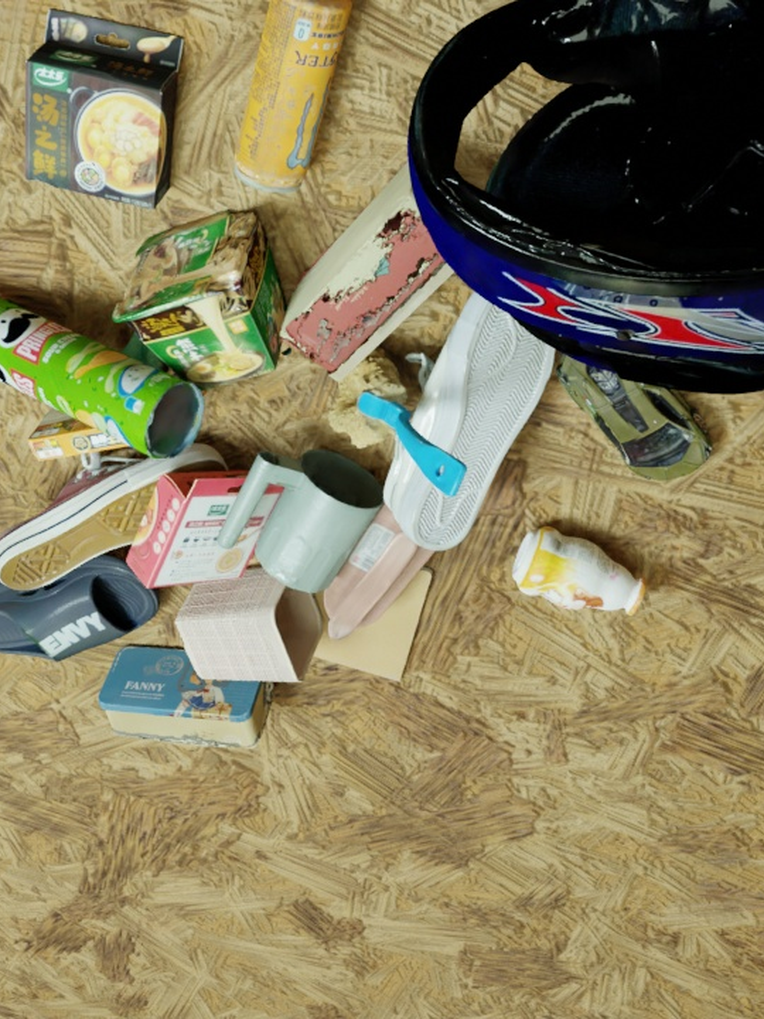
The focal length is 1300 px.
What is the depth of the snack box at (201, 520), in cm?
118.2
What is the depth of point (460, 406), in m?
1.024
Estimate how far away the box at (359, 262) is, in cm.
100.4
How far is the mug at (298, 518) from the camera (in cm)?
115.5
